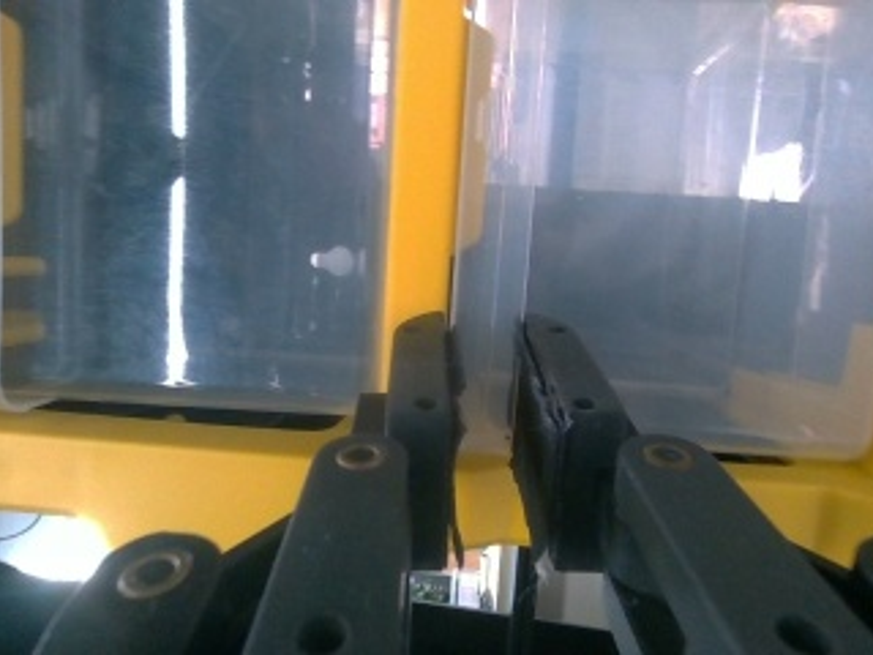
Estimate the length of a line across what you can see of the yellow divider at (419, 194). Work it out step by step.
Actual size ≈ 1.0 cm
Edges: (390, 193), (456, 196)
Apparent size = √((456 − 390)² + (196 − 193)²) = 66 px
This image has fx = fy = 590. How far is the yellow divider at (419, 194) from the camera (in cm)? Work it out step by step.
Depth = focal length × actual size ÷ apparent size = 590 × 1.0 ÷ 66 = 8.9 cm
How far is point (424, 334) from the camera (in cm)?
8.9
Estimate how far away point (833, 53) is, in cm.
9.2
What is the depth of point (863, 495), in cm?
8.8
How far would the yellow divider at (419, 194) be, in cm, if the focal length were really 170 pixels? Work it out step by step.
Depth = focal length × actual size ÷ apparent size = 170 × 1.0 ÷ 66 = 2.6 cm
